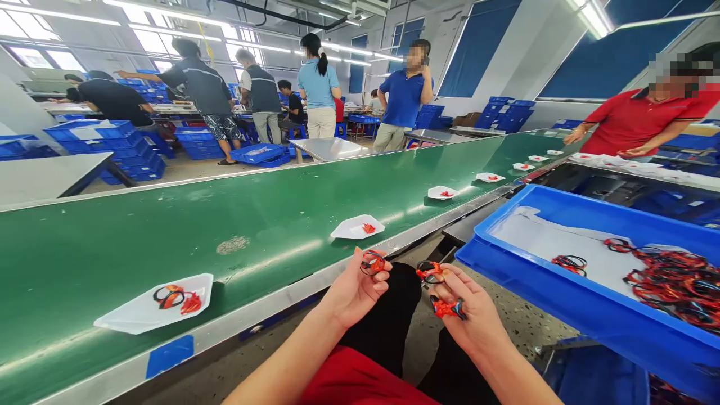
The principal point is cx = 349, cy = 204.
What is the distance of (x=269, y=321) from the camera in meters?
0.284

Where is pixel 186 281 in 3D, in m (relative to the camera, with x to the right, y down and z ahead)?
(-0.282, 0.177, 0.305)

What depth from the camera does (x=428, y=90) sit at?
159.6cm

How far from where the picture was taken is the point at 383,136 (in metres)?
2.095

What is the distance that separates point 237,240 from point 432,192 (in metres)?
0.623

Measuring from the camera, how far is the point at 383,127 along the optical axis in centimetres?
201.0

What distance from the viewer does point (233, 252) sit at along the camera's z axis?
0.383m

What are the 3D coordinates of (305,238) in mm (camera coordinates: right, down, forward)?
(-105, 110, 424)

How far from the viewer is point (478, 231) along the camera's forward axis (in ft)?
1.055

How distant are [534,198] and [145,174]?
3676mm

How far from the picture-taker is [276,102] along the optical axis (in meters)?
2.711

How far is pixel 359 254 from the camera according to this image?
268 mm

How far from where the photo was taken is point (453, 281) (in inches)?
9.68

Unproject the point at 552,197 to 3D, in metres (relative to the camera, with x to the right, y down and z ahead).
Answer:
(0.607, -0.024, 0.522)
